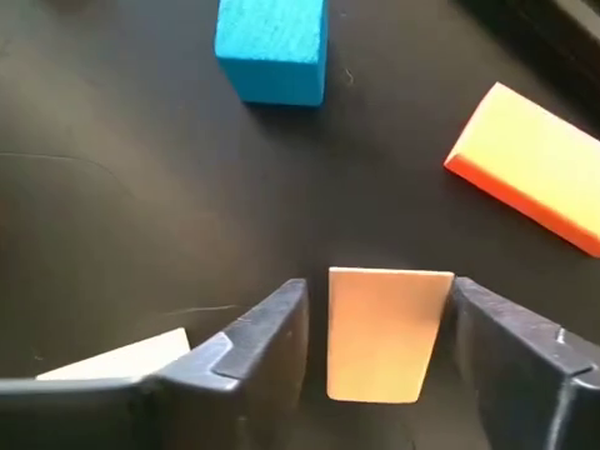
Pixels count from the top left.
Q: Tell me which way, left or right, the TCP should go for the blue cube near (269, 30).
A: left
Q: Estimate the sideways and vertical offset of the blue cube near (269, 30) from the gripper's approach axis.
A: 3.1cm to the left / 6.7cm up
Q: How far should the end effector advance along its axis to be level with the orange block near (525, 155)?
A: ~2.5cm
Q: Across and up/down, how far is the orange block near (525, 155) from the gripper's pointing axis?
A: 4.3cm to the right / 3.3cm up
